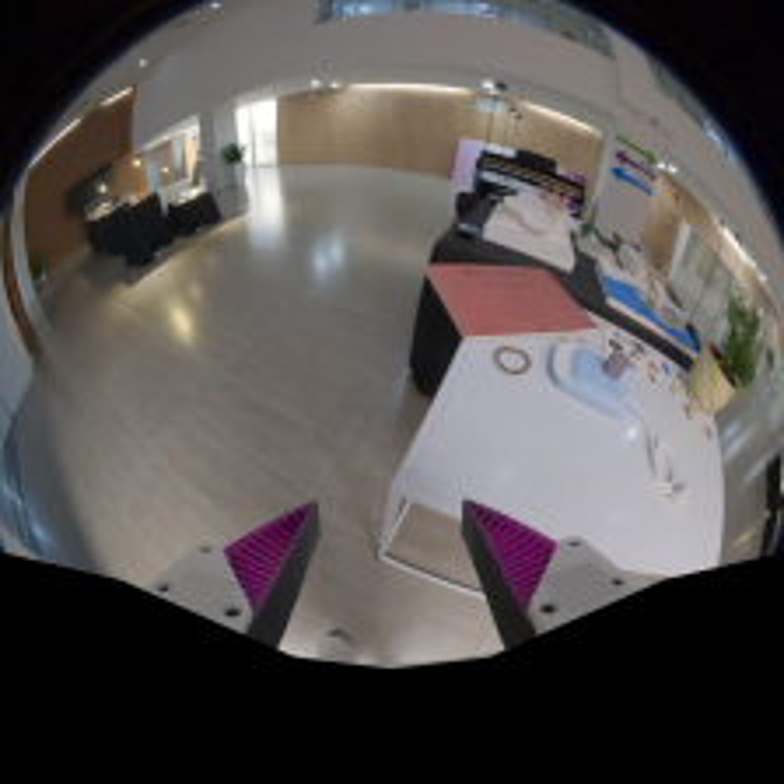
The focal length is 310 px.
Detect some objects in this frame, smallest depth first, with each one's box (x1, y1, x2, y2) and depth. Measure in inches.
- red board: [427, 266, 598, 336], 24.8 in
- blue mat: [602, 273, 696, 354], 30.9 in
- white cloth: [483, 189, 574, 273], 35.4 in
- black tablecloth: [410, 200, 693, 396], 47.0 in
- black tablecloth: [168, 192, 220, 234], 95.1 in
- green potted plant: [220, 144, 245, 186], 138.5 in

